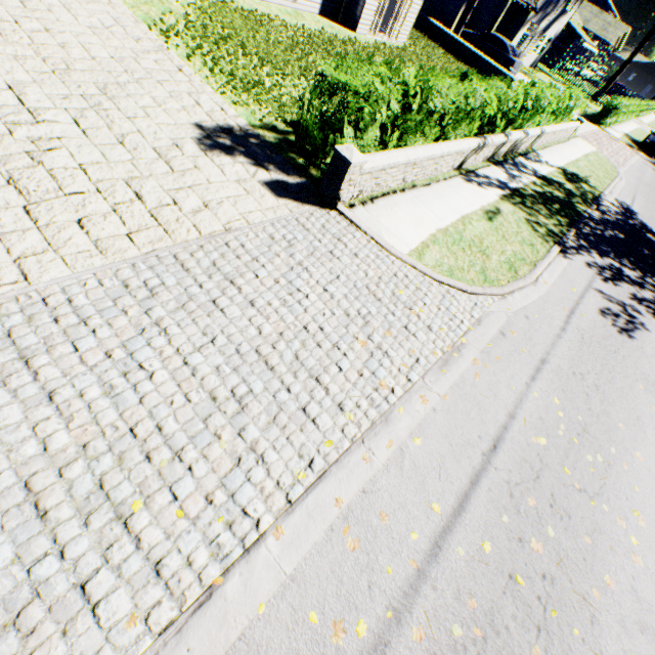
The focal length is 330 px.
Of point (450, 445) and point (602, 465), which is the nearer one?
point (450, 445)

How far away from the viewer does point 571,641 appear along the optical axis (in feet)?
10.5

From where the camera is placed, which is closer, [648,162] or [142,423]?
[142,423]

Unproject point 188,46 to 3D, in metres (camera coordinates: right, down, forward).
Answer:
(-3.24, -6.57, 7.66)

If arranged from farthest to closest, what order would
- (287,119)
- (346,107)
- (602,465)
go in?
(287,119) > (346,107) > (602,465)

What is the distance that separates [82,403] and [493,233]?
26.9ft

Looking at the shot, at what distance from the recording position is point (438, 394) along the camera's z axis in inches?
171

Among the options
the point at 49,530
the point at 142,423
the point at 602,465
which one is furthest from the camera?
the point at 602,465

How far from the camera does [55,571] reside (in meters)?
2.22

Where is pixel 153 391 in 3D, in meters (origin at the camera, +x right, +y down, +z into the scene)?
(-1.64, 0.60, 3.08)

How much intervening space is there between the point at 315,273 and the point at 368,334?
1.19m

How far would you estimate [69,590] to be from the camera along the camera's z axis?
7.20 ft

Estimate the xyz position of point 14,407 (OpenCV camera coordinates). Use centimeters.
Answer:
(-254, 65, 266)

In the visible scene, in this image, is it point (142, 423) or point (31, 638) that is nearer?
point (31, 638)

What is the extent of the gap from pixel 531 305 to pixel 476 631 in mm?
5560

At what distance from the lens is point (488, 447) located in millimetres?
4164

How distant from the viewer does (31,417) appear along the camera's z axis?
2.66m

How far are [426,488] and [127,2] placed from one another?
12.1 metres

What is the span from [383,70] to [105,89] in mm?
4929

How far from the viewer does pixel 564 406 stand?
204 inches

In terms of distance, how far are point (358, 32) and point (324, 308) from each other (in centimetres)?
1642

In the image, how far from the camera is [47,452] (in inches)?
101

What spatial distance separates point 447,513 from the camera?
348 cm
